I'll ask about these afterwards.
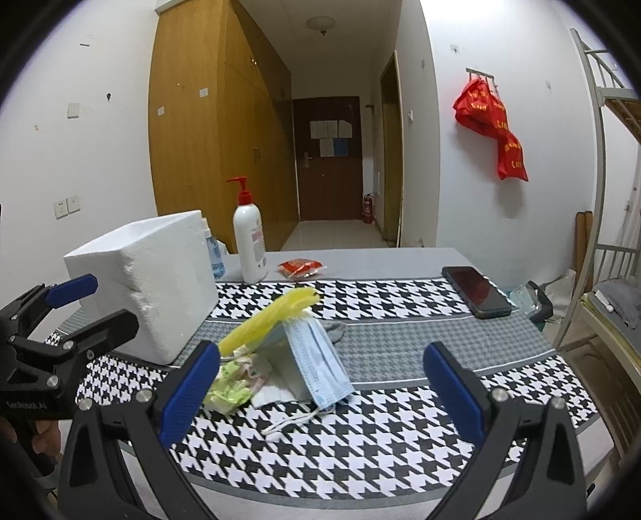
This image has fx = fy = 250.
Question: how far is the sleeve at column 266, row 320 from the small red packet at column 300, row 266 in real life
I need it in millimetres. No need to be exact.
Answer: Approximately 248 millimeters

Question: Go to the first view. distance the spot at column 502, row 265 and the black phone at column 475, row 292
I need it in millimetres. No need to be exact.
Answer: Approximately 1349 millimeters

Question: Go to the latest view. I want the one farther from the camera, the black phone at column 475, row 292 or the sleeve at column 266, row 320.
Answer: The black phone

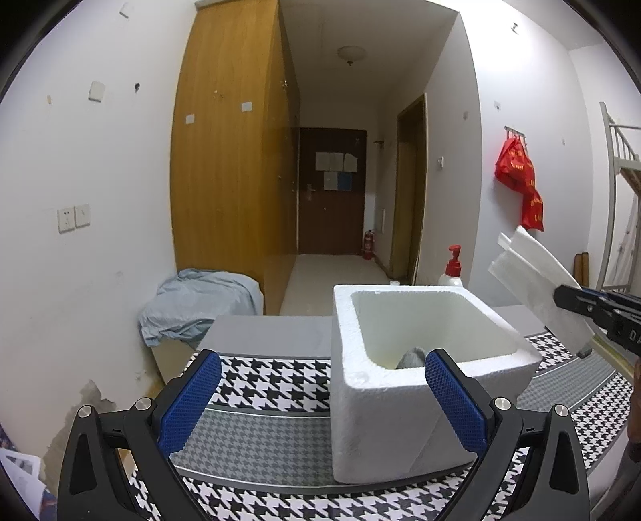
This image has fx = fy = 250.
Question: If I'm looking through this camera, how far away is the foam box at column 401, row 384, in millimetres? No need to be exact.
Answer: Approximately 138 millimeters

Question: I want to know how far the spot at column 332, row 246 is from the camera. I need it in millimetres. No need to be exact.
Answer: Approximately 3967 millimeters

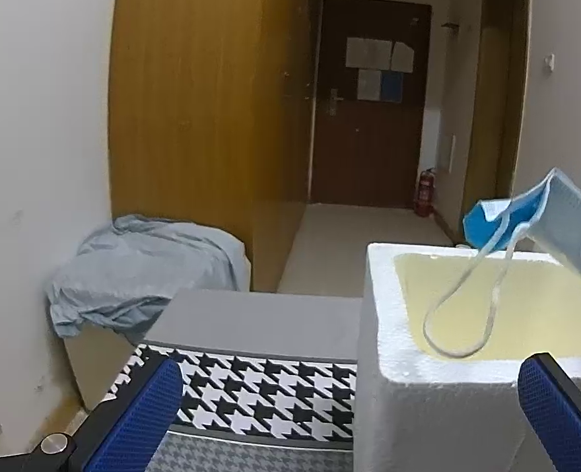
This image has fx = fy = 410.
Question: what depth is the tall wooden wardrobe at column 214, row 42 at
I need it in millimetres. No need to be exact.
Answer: Approximately 1281 millimeters

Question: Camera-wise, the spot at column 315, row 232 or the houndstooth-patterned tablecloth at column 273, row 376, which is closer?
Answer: The houndstooth-patterned tablecloth at column 273, row 376

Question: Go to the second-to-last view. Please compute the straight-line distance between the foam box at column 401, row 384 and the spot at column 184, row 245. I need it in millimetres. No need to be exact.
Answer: Approximately 1534 millimeters

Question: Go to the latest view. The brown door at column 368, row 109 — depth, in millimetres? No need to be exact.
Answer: Approximately 3686 millimeters

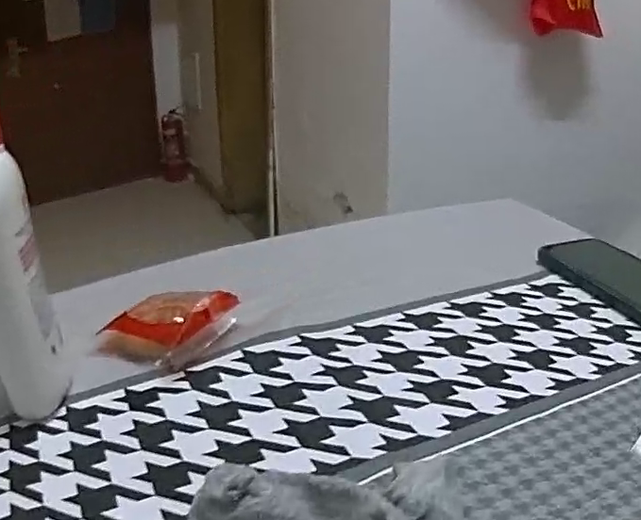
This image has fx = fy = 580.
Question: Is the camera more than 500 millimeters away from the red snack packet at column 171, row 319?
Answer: No

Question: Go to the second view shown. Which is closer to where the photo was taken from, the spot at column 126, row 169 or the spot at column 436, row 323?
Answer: The spot at column 436, row 323

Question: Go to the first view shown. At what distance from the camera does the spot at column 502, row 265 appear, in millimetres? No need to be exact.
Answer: Approximately 1312 millimeters

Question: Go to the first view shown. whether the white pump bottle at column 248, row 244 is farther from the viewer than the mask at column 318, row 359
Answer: Yes

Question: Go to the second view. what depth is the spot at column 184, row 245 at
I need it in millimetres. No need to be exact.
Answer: Approximately 1350 millimeters

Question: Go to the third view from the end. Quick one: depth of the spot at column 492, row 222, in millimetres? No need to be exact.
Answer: Approximately 1229 millimeters

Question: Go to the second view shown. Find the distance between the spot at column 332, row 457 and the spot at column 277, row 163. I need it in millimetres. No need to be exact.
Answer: Approximately 1873 millimeters

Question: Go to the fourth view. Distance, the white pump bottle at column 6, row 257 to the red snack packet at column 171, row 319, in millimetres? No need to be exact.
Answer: Approximately 110 millimeters

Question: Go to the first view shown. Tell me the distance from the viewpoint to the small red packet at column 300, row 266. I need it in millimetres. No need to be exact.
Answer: Approximately 456 millimeters

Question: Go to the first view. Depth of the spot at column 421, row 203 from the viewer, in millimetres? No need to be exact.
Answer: Approximately 1511 millimeters

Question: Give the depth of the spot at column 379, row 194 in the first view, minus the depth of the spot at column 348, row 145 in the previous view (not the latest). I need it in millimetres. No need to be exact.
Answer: -745 millimeters

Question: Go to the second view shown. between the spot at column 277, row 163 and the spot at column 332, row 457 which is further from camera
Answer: The spot at column 277, row 163

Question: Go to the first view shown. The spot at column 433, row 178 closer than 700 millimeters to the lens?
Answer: No

